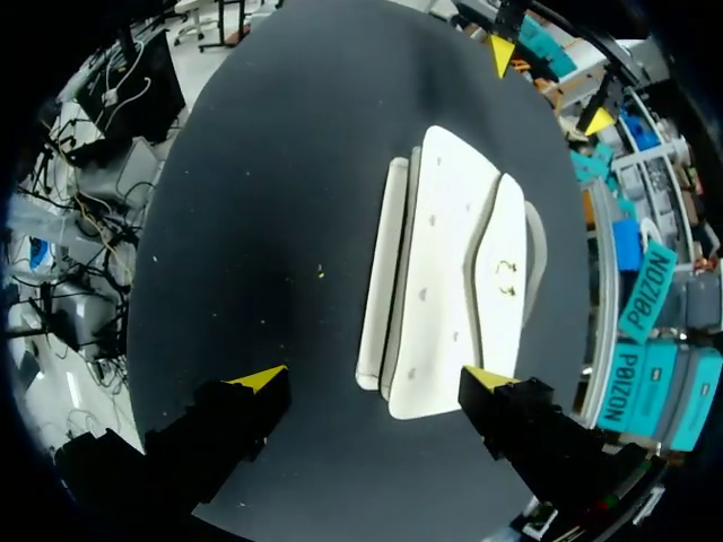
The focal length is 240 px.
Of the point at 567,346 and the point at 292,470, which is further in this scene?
the point at 567,346

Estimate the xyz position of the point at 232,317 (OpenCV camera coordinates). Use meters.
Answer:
(-0.101, 0.026, 0.147)

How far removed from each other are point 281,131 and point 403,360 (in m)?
0.20

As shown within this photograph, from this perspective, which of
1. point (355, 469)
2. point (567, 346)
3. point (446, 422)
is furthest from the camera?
point (567, 346)

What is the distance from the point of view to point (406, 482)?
0.615ft

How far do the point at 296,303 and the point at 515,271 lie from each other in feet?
0.57

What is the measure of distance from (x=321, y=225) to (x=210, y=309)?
0.10 m

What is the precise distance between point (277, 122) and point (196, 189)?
90mm

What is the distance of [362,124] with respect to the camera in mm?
193

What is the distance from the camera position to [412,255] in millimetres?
137

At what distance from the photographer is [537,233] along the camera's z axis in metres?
0.28

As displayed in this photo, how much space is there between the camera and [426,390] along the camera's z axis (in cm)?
13.7

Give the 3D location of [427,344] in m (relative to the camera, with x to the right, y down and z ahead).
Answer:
(0.032, 0.038, 0.138)

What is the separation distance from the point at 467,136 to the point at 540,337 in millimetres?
285

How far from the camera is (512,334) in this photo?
0.564ft

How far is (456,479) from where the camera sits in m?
0.21

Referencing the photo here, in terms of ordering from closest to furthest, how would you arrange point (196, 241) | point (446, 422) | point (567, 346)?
point (196, 241)
point (446, 422)
point (567, 346)

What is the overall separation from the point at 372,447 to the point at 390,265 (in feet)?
0.53

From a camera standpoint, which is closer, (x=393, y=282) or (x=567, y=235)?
(x=393, y=282)

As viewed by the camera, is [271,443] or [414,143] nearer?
[271,443]

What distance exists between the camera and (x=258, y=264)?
15.7cm

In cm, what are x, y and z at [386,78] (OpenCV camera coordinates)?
(1.5, -24.0, 20.9)

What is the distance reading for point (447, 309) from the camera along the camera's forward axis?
0.474 ft
